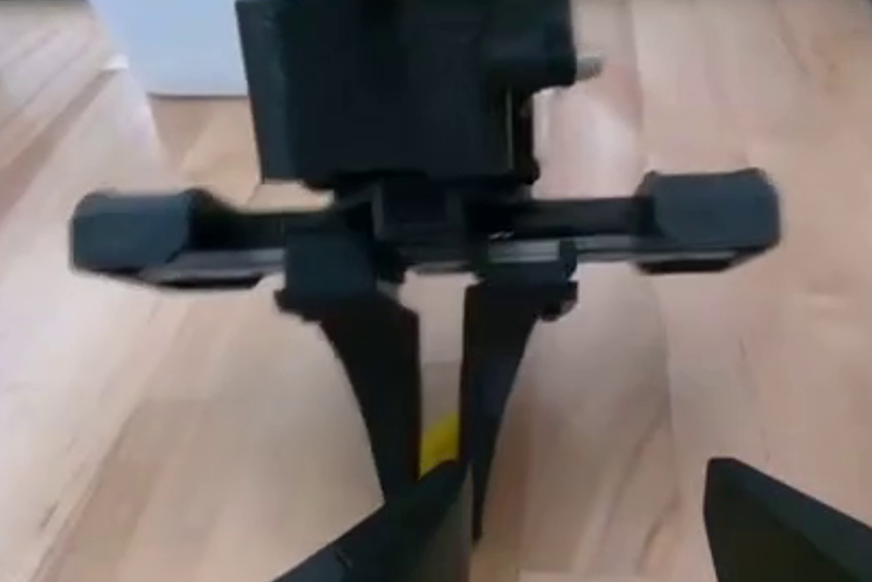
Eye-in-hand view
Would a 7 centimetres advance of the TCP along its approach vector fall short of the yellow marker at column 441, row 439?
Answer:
yes
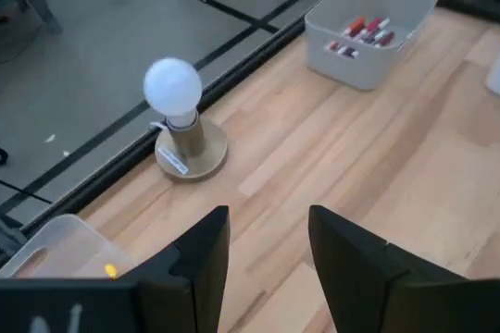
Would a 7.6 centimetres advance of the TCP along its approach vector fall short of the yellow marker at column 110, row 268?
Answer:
yes
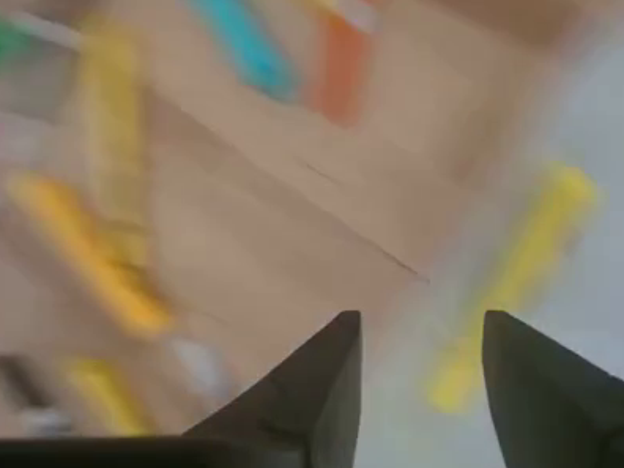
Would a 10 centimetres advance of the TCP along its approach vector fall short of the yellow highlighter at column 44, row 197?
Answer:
yes
